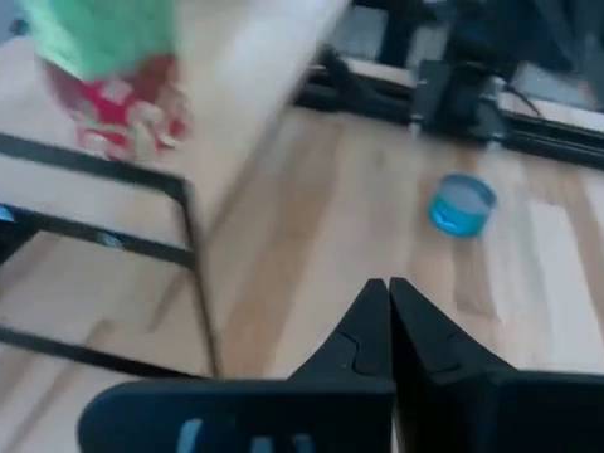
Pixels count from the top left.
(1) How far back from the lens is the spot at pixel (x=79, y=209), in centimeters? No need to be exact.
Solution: 18
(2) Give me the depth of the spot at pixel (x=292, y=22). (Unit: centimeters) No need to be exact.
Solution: 36
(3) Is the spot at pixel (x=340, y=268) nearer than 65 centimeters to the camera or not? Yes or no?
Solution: yes
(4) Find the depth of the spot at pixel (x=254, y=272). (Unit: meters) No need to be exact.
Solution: 0.35
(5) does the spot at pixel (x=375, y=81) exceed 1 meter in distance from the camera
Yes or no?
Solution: no
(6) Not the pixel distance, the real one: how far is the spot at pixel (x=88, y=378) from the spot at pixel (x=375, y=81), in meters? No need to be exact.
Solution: 0.51
